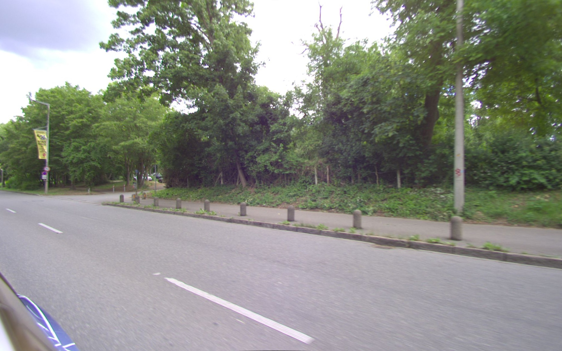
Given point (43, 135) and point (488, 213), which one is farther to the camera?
point (43, 135)

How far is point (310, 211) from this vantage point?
13.4 metres

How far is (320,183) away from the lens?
16306mm

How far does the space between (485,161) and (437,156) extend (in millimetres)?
2373

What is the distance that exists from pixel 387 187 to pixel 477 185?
339 centimetres

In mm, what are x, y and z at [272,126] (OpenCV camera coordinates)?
(-272, -2852, 17769)

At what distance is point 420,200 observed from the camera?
1078cm

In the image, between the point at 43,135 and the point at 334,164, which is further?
the point at 43,135

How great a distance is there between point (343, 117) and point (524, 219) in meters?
8.16

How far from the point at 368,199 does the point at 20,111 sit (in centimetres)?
4616

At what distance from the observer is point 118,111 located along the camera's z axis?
3488cm

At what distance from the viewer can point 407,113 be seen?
38.1 ft

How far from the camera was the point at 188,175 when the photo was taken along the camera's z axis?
23966 millimetres

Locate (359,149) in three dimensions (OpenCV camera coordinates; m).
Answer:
(3.85, -1.16, 13.61)

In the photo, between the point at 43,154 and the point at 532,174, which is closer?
the point at 532,174

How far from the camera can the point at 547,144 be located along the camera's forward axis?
9594mm

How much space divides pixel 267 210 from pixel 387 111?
274 inches

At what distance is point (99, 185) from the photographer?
53.6m

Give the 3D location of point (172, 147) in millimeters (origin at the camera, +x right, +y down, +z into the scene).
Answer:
(-7533, -1873, 21205)

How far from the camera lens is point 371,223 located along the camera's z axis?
9346 mm

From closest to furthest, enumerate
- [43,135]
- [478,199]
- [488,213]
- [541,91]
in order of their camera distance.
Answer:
1. [488,213]
2. [478,199]
3. [541,91]
4. [43,135]

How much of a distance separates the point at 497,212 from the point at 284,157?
1028cm

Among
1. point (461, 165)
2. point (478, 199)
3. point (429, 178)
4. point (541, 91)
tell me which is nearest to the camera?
point (478, 199)
